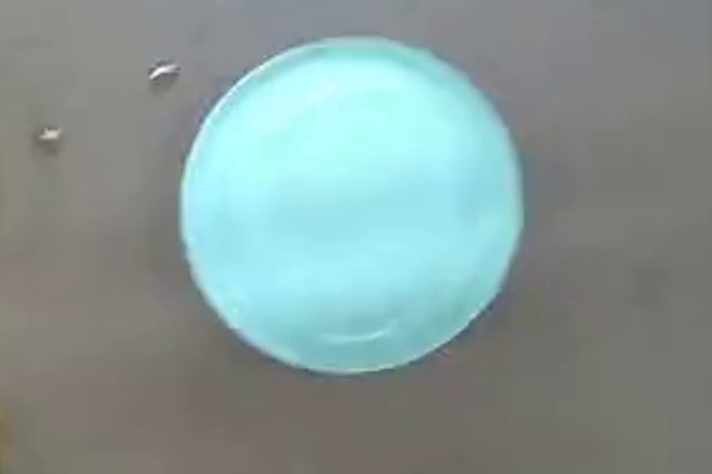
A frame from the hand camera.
width of the mint-green plate located at (349, 194)?
18.5 centimeters
